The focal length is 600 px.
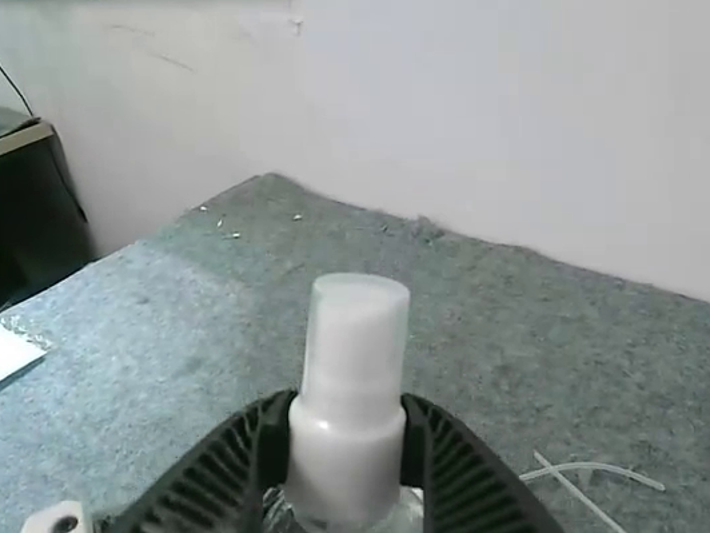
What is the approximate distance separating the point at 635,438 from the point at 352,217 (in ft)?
1.036

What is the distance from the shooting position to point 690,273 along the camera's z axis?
1.342 ft

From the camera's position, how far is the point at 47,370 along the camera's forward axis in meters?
0.466

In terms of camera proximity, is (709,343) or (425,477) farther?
(709,343)

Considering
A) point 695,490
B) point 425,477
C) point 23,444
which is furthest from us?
point 23,444

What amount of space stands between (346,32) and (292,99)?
0.103 meters

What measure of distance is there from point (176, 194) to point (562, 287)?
58.1 cm

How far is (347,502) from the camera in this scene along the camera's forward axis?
0.383ft

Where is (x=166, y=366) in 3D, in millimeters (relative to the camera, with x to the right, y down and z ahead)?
(-139, 74, 445)

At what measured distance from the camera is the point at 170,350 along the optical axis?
0.459m

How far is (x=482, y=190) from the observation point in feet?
1.608

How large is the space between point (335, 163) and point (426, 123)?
4.86 inches

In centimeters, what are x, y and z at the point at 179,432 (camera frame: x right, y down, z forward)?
(-11.5, 10.8, 39.4)

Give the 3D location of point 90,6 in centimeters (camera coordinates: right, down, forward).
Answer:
(-31.9, -31.3, 74.4)

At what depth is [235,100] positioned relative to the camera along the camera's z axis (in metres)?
0.647

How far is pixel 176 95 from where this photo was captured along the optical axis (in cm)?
71.9

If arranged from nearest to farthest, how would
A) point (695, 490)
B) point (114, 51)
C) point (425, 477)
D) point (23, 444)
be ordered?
point (425, 477) < point (695, 490) < point (23, 444) < point (114, 51)

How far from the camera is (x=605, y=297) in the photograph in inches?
16.48

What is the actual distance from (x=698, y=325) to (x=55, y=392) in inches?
17.58

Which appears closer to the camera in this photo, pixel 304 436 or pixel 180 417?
pixel 304 436

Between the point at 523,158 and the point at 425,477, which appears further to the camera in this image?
the point at 523,158

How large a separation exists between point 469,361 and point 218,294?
22.4 cm

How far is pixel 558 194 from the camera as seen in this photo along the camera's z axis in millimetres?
448
